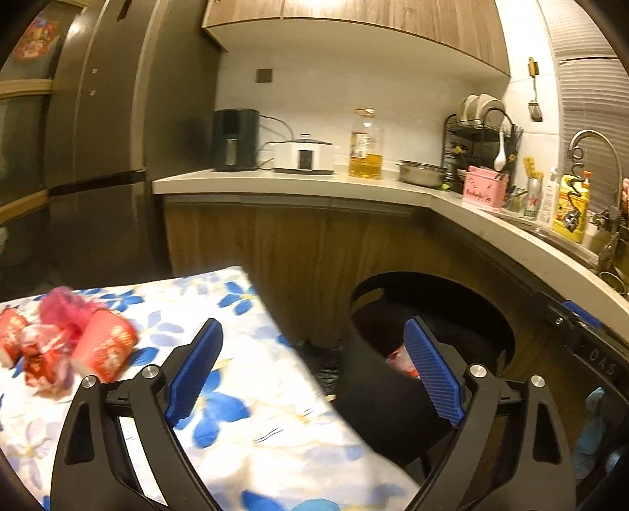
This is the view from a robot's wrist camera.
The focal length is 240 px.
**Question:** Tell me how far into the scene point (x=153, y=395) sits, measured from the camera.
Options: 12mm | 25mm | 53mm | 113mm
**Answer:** 53mm

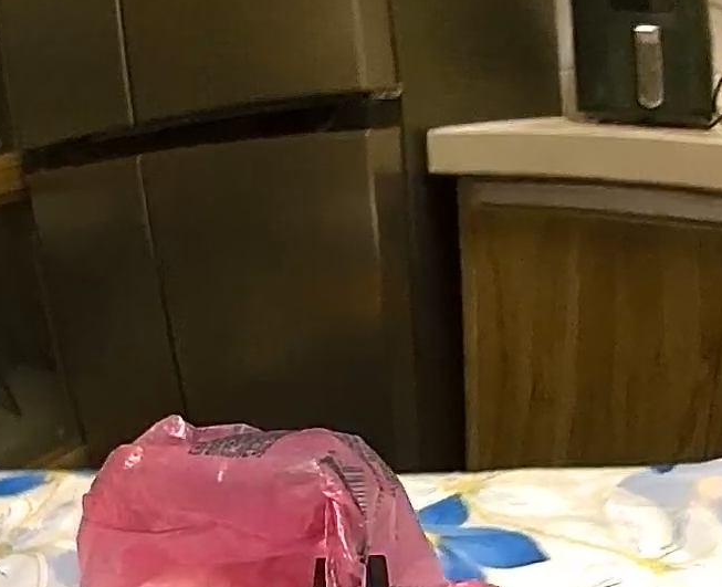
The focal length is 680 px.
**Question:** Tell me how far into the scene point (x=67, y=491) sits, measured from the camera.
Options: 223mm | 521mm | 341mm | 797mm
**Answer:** 341mm

